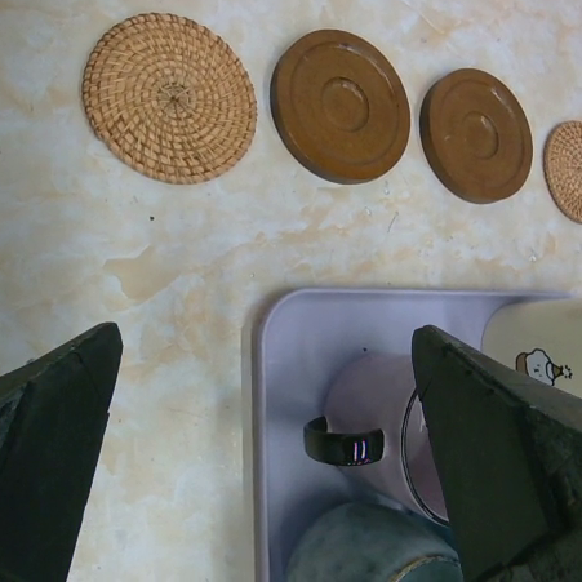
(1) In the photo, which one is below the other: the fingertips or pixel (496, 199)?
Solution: The fingertips
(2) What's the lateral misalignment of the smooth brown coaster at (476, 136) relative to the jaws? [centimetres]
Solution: Right 16.6 cm
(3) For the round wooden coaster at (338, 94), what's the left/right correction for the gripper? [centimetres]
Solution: Right 4.9 cm
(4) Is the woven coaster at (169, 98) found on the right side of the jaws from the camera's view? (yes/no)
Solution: No
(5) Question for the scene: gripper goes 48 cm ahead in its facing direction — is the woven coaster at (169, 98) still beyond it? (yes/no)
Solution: No
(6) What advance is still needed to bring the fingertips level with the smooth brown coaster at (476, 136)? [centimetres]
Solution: Around 26.1 cm
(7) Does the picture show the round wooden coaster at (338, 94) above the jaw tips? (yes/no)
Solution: Yes
